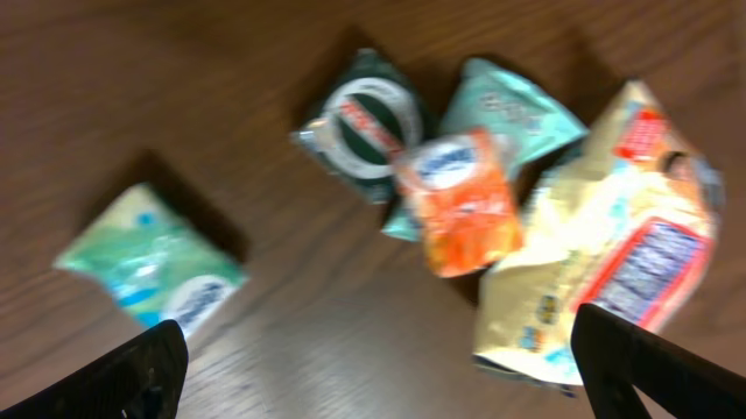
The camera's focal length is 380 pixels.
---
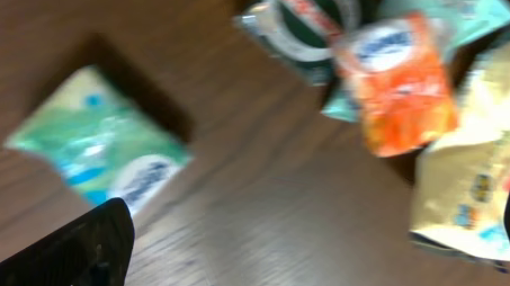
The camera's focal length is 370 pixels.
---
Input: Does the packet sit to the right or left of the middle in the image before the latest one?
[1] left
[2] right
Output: [1]
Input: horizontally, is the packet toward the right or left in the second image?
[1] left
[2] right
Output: [1]
